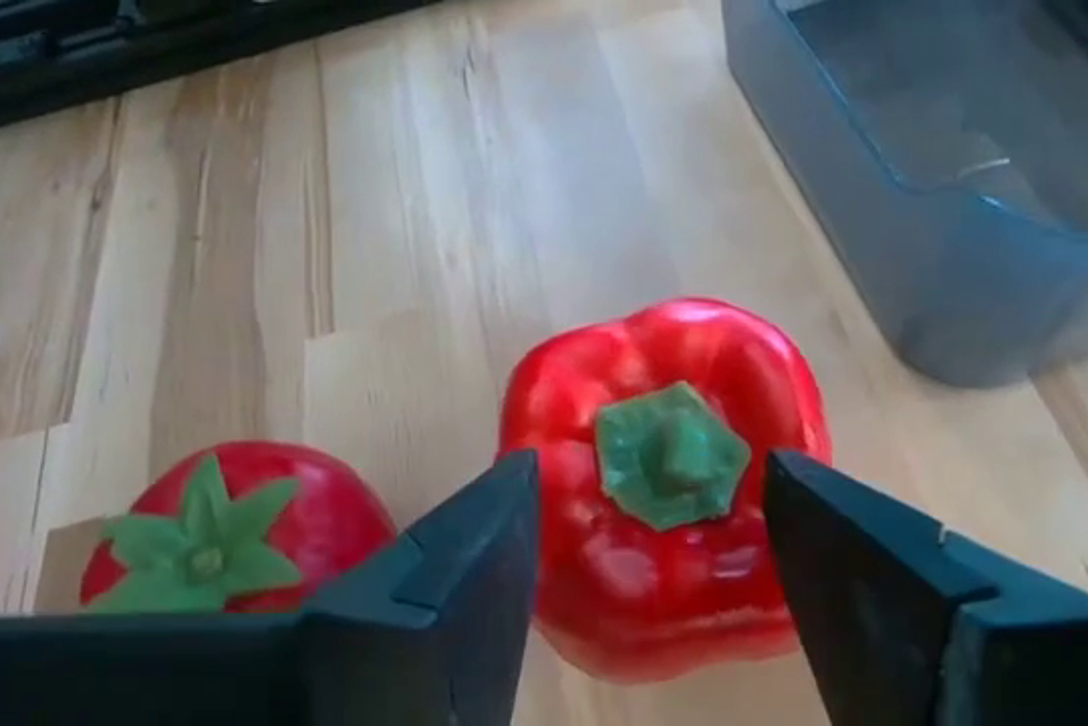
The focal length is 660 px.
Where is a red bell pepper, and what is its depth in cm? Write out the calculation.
Position in the image: (665, 485)
Endpoints: (638, 313), (709, 661)
Span in pixels = sqrt((709 - 638)^2 + (661 - 313)^2) = 355 px
Physical span ≈ 6.4 cm
Distance from the camera = focal length * physical span / span in pixels = 660 * 6.4 / 355 = 11.9 cm
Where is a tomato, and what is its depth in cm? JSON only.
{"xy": [218, 529], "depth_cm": 13.8}
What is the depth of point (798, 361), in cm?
12.3
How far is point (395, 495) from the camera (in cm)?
20.1
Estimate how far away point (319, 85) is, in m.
0.30
